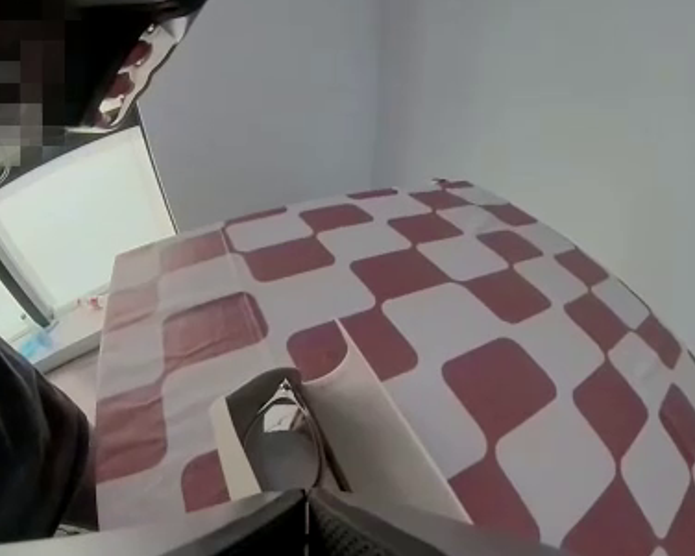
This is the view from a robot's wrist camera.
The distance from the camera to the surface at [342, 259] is 29.1 centimeters.
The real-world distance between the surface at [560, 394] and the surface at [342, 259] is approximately 22.7 centimeters.
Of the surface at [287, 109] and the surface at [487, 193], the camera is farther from the surface at [287, 109].
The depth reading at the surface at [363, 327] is 21.6 centimeters.
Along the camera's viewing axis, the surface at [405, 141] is 131.8 centimeters out.
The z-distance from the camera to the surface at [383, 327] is 21.8 centimeters.
